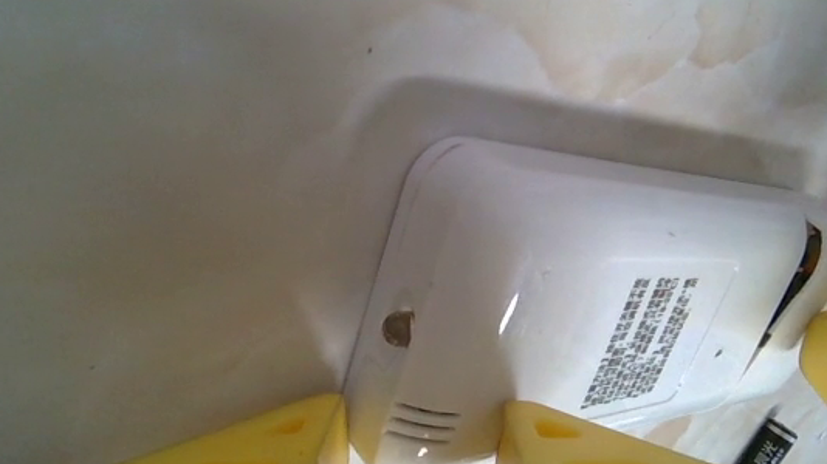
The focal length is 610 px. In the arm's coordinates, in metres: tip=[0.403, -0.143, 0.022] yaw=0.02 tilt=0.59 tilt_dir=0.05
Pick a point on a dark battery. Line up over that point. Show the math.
Dark battery: pixel (773, 440)
Spot straight below the gripper: (419, 426)
Offset right in the picture ≈ 0.155 m
Offset up in the picture ≈ -0.096 m
Picture right, in the arm's axes = (cos(yaw), sin(yaw)) = (cos(0.02), sin(0.02)) = (1.000, 0.020)
Picture up, in the arm's axes = (-sin(yaw), cos(yaw)) = (-0.020, 1.000)
Move = offset right × picture right + offset up × picture up = 0.155 × (1.000, 0.020) + (-0.096) × (-0.020, 1.000) = (0.157, -0.093) m
New position = tip + move = (0.403, -0.143) + (0.157, -0.093) = (0.560, -0.236) m
Length of the move = √(0.157² + (-0.093)²) = 0.182 m
Lined up to begin with (within 0.02 m)? 0.182 ≥ 0.02, so no
